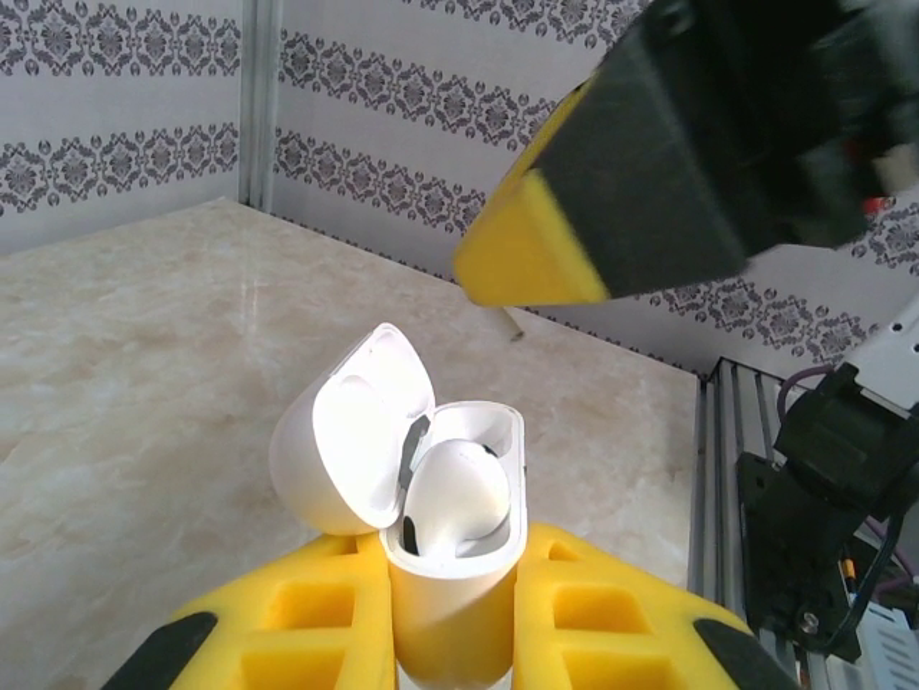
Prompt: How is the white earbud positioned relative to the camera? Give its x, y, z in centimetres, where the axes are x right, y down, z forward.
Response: (0.1, 2.0, 7.7)

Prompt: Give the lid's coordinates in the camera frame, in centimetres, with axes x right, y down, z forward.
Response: (-1.5, 1.2, 7.6)

